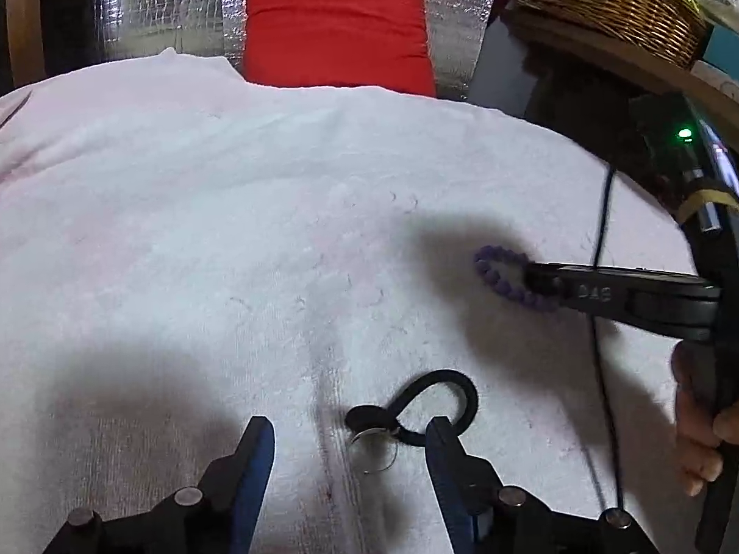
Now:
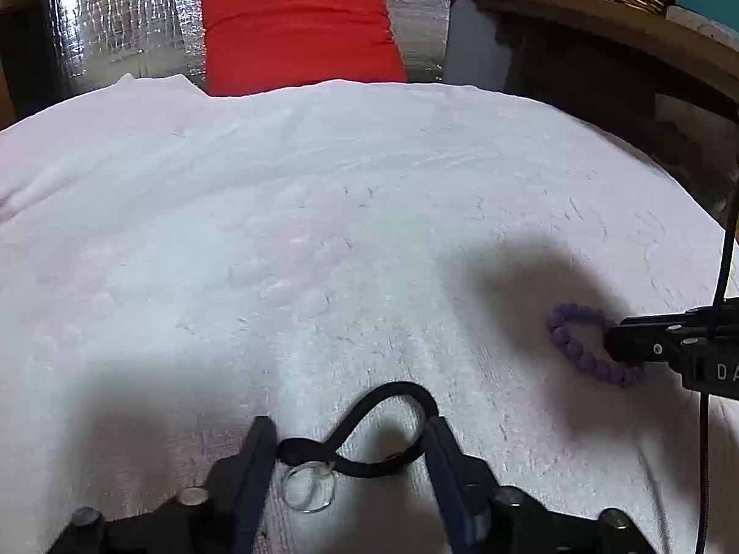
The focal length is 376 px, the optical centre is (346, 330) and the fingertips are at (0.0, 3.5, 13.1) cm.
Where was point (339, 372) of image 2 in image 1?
[393, 356]
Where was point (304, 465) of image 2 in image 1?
[368, 431]
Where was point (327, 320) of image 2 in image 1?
[380, 310]
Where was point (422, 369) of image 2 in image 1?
[467, 362]
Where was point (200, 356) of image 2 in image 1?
[251, 332]
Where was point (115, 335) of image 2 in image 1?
[150, 305]
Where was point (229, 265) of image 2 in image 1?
[281, 250]
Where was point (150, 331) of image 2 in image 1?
[190, 305]
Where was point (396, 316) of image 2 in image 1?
[444, 315]
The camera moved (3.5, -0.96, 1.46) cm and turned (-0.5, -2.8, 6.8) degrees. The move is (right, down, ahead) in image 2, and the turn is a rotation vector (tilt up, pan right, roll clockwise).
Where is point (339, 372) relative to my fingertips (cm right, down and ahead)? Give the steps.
Match in image 1: (393, 356)
Lens distortion: small
Corrected for the turn = (393, 356) rotated by (0.5, 2.8, -6.8) degrees = (414, 346)
Parallax in x = 414 - 339 = 75 px
Pixels from centre = 414 - 346 = 68 px
Depth = (focal length * move right - pixels from centre * move ahead) / parallax = (376 * 3.5 - 68 * 1.46) / 75 = (1316 - 99.28) / 75 = 1216.72 / 75 = 16.2 cm
Right of the camera = (x - centre x) * depth / focal length = (339 - 346) * 16.2 / 376 = -0.3 cm
Down from the camera = (y - centre y) * depth / focal length = (372 - 330) * 16.2 / 376 = 1.8 cm
Offset = (right, down, depth) - fingertips = (-0.3, 1.8, 16.2) - (0.0, 3.5, 13.1) = (-0.3, -1.7, 3.1) cm
Would the fingertips close on that exact spot? no
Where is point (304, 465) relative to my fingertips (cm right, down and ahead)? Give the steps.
Match in image 1: (368, 431)
Lens distortion: small
Corrected for the turn = (368, 431) rotated by (0.5, 2.8, -6.8) degrees = (398, 424)
Parallax in x = 398 - 304 = 94 px
Pixels from centre = 398 - 346 = 52 px
Depth = (focal length * move right - pixels from centre * move ahead) / parallax = (376 * 3.5 - 52 * 1.46) / 94 = (1316 - 75.92) / 94 = 1240.08 / 94 = 13.2 cm
Right of the camera: about -1.5 cm
Down from the camera: about 5.0 cm
Offset = (right, down, depth) - fingertips = (-1.5, 5.0, 13.2) - (0.0, 3.5, 13.1) = (-1.5, 1.5, 0.1) cm
Would the fingertips close on that exact spot? maybe
